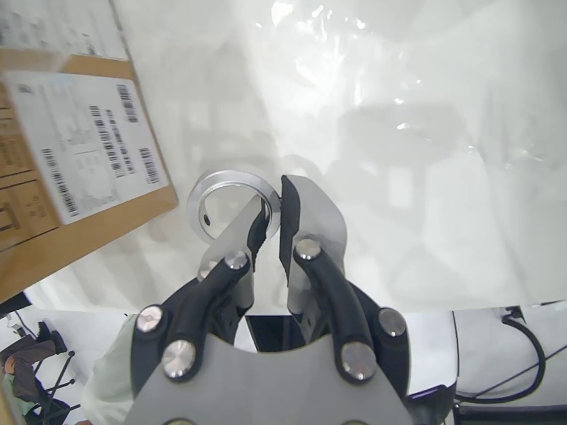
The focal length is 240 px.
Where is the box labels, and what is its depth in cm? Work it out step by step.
Pixel: (82, 133)
Edges: (65, 72), (115, 205)
Apparent size = sqrt((115 - 65)^2 + (205 - 72)^2) = 142 px
Real size: about 10.0 cm
Distance = focal length * real size / apparent size = 240 * 10.0 / 142 = 16.9 cm
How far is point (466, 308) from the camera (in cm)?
17.1
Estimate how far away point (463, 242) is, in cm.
15.8
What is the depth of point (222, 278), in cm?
7.9
